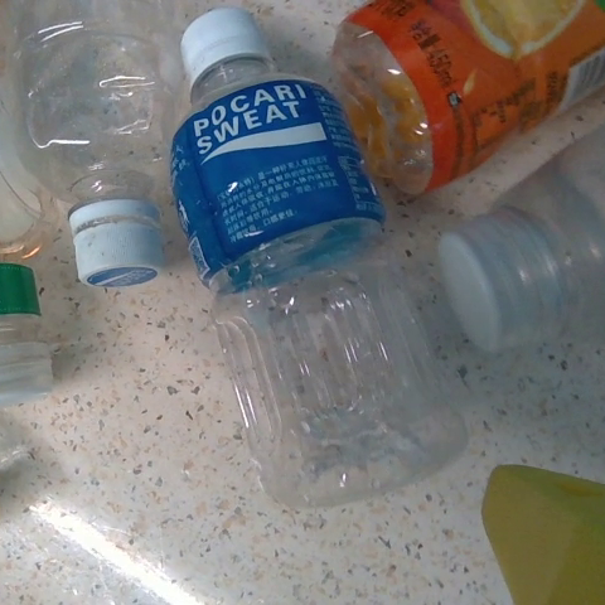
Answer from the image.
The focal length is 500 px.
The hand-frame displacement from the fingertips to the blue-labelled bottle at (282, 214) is 13 mm right, 36 mm up and 62 mm forward.
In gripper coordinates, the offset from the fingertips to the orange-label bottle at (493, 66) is 71 mm right, 72 mm up and 83 mm forward.
